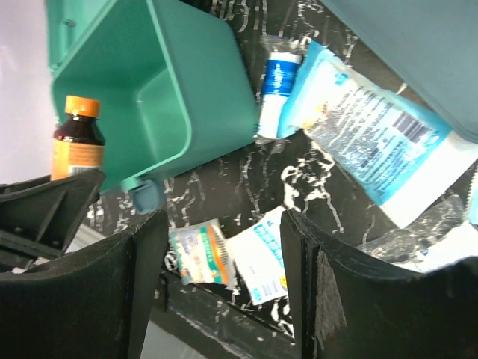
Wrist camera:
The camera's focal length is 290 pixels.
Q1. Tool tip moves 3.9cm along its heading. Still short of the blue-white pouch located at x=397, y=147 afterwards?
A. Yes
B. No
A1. A. Yes

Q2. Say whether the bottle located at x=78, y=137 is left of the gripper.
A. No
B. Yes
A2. B. Yes

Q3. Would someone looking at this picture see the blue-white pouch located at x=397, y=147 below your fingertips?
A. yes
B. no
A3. B. no

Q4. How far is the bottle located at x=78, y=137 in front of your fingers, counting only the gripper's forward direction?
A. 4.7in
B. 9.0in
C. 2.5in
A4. A. 4.7in

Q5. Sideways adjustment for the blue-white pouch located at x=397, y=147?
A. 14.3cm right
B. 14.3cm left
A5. A. 14.3cm right

